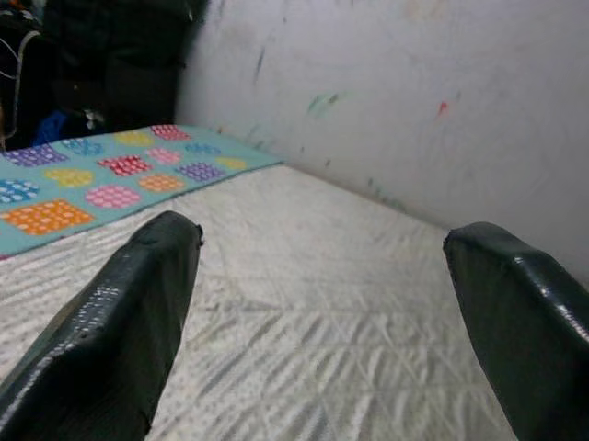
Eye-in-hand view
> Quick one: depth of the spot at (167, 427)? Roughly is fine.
approx. 19in
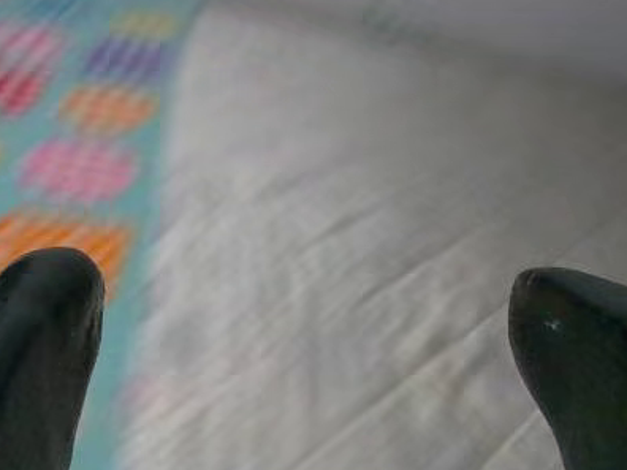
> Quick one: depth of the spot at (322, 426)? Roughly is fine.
approx. 20in
